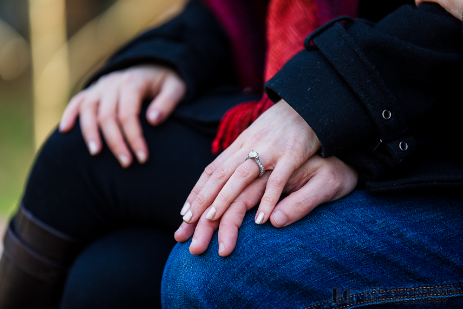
range the coat cuff located at (323,102) to the point at (164,174) = 238 millimetres
the point at (450,14) to the point at (75,180) straight line = 496 millimetres
the coat cuff located at (323,102) z-depth = 527 millimetres
